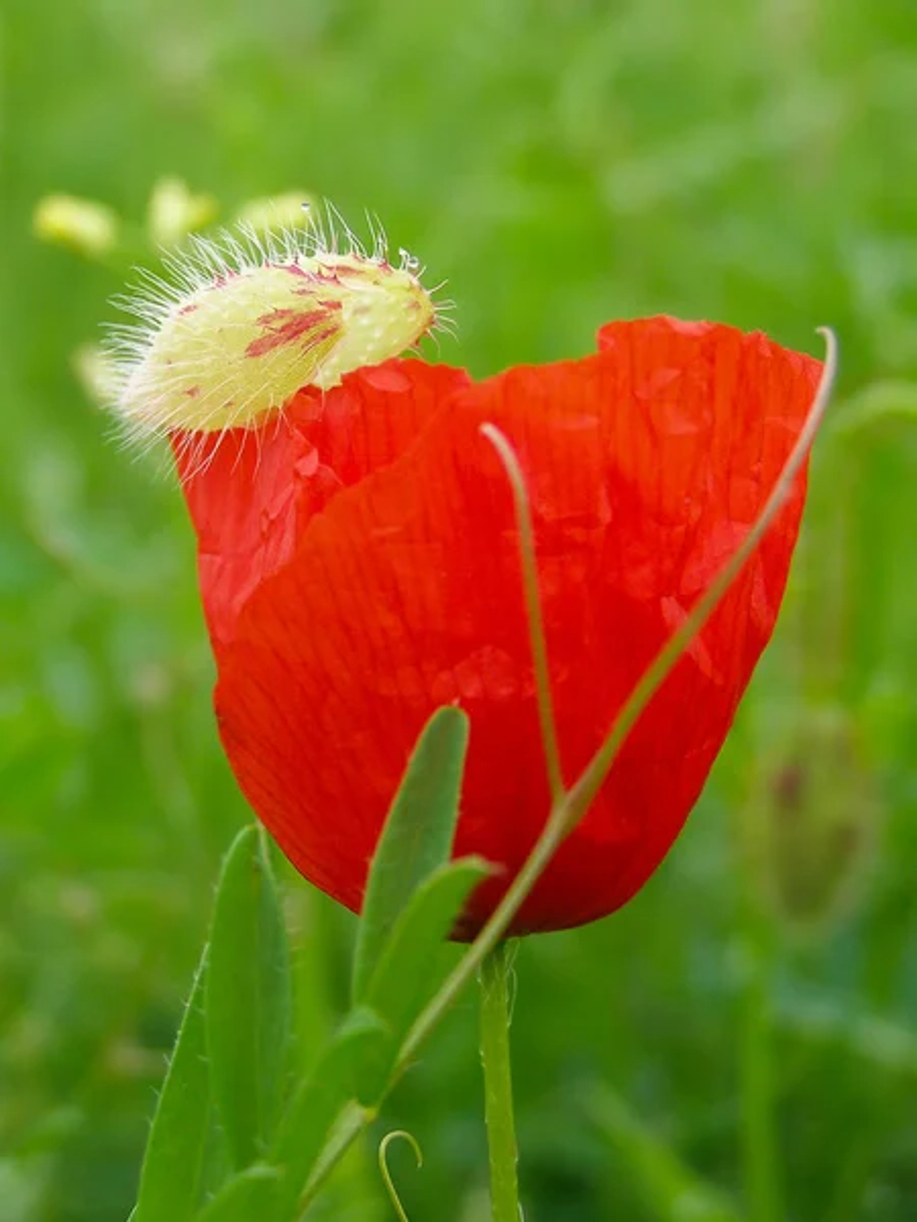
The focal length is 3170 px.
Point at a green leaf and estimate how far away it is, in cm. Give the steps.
Position in the image: (247, 998)
Edges: (243, 1165), (247, 827)
Span in the image = sqrt((247 - 243)**2 + (1165 - 827)**2) = 338 px
Real span ~ 2.1 cm
Depth = focal length * real span / span in the image = 3170 * 2.1 / 338 = 19.7 cm
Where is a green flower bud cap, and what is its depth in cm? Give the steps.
Position in the image: (259, 328)
Edges: (121, 373), (418, 271)
Span in the image = sqrt((418 - 121)**2 + (373 - 271)**2) = 314 px
Real span ~ 2.0 cm
Depth = focal length * real span / span in the image = 3170 * 2.0 / 314 = 20.2 cm
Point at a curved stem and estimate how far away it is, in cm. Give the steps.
Position in the image: (620, 728)
Edges: (339, 1155), (822, 330)
Span in the image = sqrt((822 - 339)**2 + (1155 - 330)**2) = 956 px
Real span ~ 5.5 cm
Depth = focal length * real span / span in the image = 3170 * 5.5 / 956 = 18.2 cm
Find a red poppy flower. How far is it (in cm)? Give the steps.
Position in the image: (445, 618)
Edges: (225, 746), (818, 379)
Span in the image = sqrt((818 - 225)**2 + (746 - 379)**2) = 697 px
Real span ~ 4.2 cm
Depth = focal length * real span / span in the image = 3170 * 4.2 / 697 = 19.1 cm
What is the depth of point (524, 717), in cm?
18.8
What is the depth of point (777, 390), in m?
0.195
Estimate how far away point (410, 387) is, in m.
0.192
